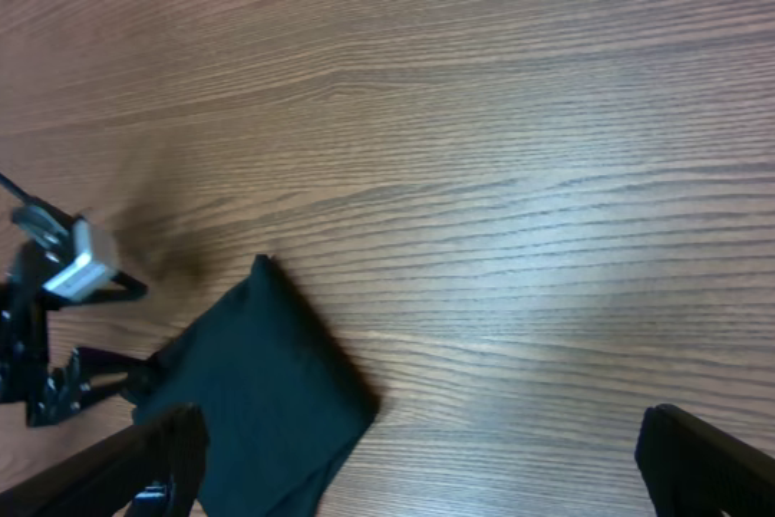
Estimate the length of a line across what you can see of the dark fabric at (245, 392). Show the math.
True size ≈ 19.0 cm
Endpoints: (192, 325), (323, 490)
Size in pixels = √((323 − 192)² + (490 − 325)²) = 211 px
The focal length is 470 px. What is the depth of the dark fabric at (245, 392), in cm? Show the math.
Depth = focal length × true size ÷ size in pixels = 470 × 19.0 ÷ 211 = 42.3 cm
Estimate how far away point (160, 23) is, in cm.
46.6
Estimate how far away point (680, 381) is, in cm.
31.2
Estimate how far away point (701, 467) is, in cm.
7.5
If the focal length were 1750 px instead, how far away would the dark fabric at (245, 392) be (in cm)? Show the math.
Depth = focal length × true size ÷ size in pixels = 1750 × 19.0 ÷ 211 = 157.6 cm
